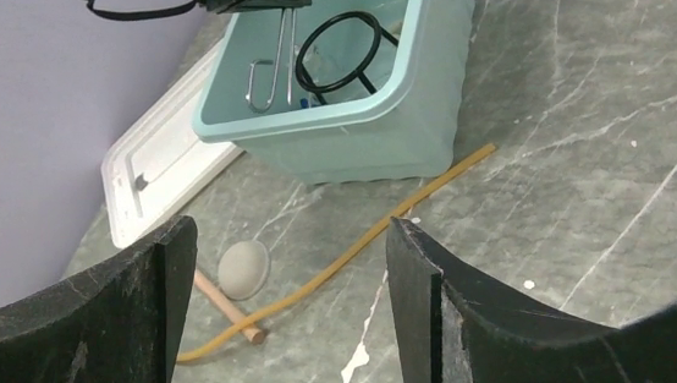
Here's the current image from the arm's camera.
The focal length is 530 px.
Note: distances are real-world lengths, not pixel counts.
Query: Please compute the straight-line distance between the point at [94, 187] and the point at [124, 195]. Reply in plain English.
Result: About 91 mm.
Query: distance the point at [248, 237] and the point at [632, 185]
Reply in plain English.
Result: Around 363 mm, point to point.
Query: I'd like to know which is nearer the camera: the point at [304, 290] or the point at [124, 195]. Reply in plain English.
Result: I'd say the point at [304, 290].
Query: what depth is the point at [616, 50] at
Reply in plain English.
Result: 444 mm from the camera.
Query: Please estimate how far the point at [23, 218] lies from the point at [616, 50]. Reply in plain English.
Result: It comes to 736 mm.
